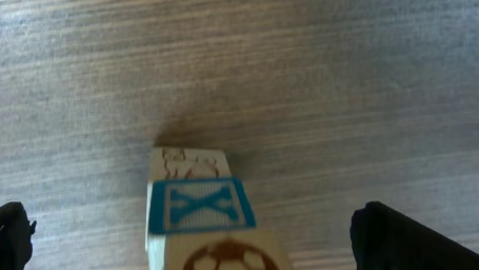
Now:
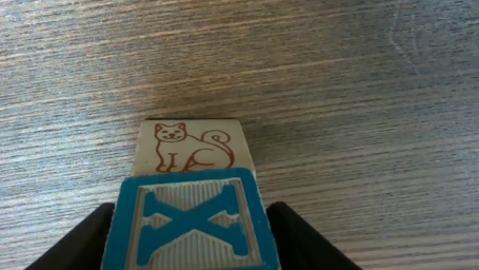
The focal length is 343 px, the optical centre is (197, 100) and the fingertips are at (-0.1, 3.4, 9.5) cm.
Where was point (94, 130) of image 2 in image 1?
[106, 156]
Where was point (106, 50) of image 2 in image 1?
[119, 98]
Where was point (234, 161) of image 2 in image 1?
[218, 176]
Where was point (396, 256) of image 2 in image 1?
[344, 264]
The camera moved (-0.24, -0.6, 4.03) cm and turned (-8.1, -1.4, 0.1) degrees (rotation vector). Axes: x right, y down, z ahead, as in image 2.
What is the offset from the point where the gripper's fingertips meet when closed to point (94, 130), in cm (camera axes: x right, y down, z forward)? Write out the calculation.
Same point in image 1: (106, 156)
Lens distortion: small
With the camera's turn undone = (106, 156) rotated by (8.1, 1.4, -0.1) degrees = (116, 107)
Shift in y = 107 - 130 = -23 px
Pixels from centre = 107 - 100 = 7 px
Depth = (focal length * move down - pixels from centre * move ahead) / shift = (343 * (-0.6) - 7 * 4.03) / (-23) = (-205.8 - 28.21) / (-23) = -234.01 / (-23) = 10.2 cm
Right of the camera = (x - centre x) * depth / focal length = (94 - 197) * 10.2 / 343 = -3.1 cm
Down from the camera = (y - centre y) * depth / focal length = (130 - 100) * 10.2 / 343 = 0.9 cm
Offset = (right, down, depth) - fingertips = (-3.1, 0.9, 10.2) - (-0.1, 3.4, 9.5) = (-3.0, -2.5, 0.7) cm
Would the fingertips close on that exact spot? no
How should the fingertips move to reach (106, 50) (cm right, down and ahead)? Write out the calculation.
Same point in image 1: (119, 98)
Lens distortion: small
With the camera's turn undone = (119, 98) rotated by (8.1, 1.4, -0.1) degrees = (127, 49)
Shift in x = 127 - 106 = 21 px
Pixels from centre = 127 - 197 = -70 px
Depth = (focal length * move right - pixels from centre * move ahead) / shift = (343 * (-0.24) - (-70) * 4.03) / 21 = (-82.32 - (-282.1)) / 21 = 199.78 / 21 = 9.5 cm
Right of the camera = (x - centre x) * depth / focal length = (106 - 197) * 9.5 / 343 = -2.5 cm
Down from the camera = (y - centre y) * depth / focal length = (50 - 100) * 9.5 / 343 = -1.4 cm
Offset = (right, down, depth) - fingertips = (-2.5, -1.4, 9.5) - (-0.1, 3.4, 9.5) = (-2.4, -4.8, 0.0) cm
Would the fingertips close on that exact spot? no
